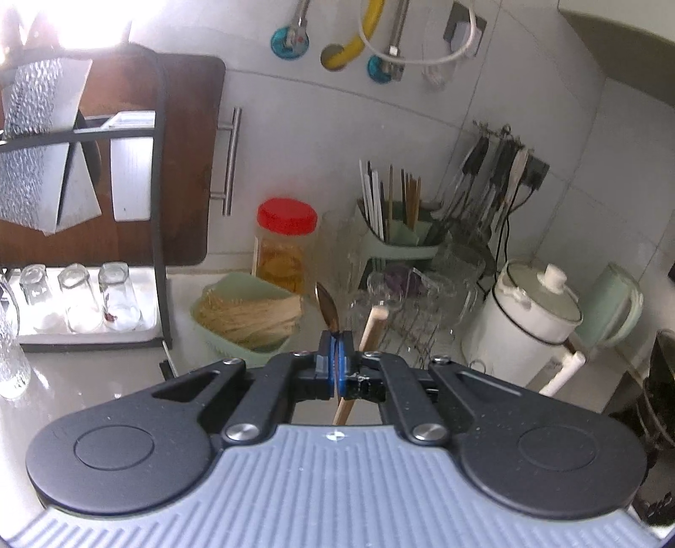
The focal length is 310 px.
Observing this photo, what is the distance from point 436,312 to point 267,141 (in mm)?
383

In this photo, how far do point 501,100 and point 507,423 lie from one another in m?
0.746

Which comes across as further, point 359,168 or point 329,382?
point 359,168

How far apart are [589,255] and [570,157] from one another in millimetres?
343

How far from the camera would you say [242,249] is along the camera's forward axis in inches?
22.19

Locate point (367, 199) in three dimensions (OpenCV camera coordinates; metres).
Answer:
(0.051, -0.111, 0.524)

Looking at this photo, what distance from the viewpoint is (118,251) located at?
1.230ft

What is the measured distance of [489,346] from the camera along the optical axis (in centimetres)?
48.1

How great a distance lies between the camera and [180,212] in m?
0.400

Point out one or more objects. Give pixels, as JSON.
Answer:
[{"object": "thin bronze-coloured spoon", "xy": [328, 306]}]

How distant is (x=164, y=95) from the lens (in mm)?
229

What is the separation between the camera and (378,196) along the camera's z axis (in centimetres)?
47.8

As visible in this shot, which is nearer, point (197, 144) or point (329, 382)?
point (329, 382)

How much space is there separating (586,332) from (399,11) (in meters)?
0.828

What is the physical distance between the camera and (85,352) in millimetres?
331

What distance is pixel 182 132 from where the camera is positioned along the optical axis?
361 mm

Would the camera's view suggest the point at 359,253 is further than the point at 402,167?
No

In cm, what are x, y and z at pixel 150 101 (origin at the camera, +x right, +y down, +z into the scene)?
(-24.5, -21.5, 32.1)
